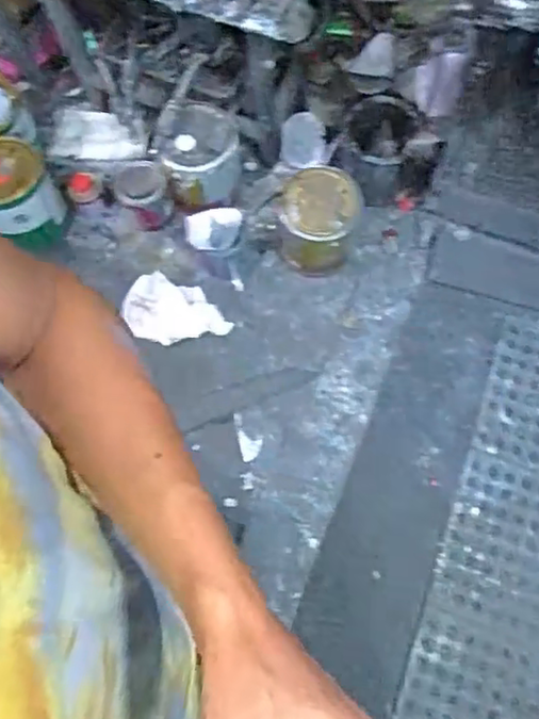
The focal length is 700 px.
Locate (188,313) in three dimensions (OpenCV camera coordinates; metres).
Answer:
(-0.164, -0.101, 1.454)

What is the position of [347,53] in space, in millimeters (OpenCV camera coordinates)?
(161, -623, 1355)

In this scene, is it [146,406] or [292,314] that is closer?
[146,406]

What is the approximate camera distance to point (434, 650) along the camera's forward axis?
51.85 inches

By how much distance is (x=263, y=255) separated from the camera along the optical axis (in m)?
1.489

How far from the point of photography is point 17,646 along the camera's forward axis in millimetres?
300

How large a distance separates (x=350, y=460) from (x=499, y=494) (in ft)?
0.964

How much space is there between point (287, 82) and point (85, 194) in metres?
0.494

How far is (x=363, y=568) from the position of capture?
1374 millimetres

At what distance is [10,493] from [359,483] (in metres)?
1.151

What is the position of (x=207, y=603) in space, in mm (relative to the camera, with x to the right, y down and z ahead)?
(-28, 111, 342)

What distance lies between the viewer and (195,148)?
4.468ft

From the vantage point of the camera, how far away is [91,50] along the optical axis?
141.5 cm

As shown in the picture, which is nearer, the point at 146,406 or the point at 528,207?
the point at 146,406

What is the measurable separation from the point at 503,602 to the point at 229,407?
0.631 m

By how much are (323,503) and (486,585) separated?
338 mm

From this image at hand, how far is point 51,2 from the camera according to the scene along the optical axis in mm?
1362

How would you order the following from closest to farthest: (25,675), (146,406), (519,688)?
(25,675), (146,406), (519,688)

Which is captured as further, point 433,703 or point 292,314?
point 292,314

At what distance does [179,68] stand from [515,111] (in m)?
0.707

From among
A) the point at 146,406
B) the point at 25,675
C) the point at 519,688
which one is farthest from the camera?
the point at 519,688

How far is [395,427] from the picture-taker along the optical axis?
143.1cm

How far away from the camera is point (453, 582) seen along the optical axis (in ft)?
4.407
